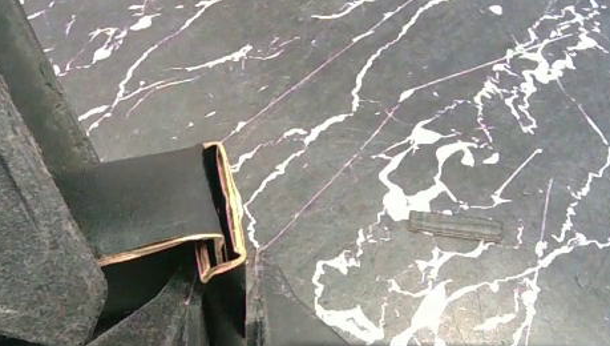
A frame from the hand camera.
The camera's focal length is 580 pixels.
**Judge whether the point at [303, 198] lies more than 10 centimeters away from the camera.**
Yes

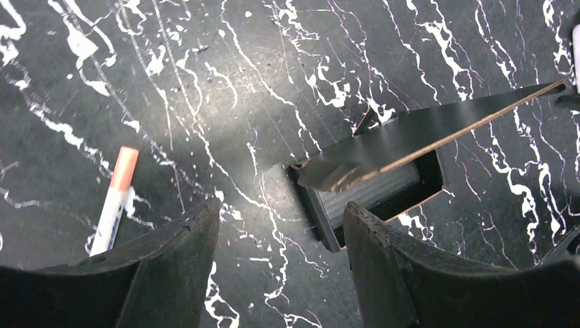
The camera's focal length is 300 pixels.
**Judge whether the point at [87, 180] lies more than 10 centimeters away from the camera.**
Yes

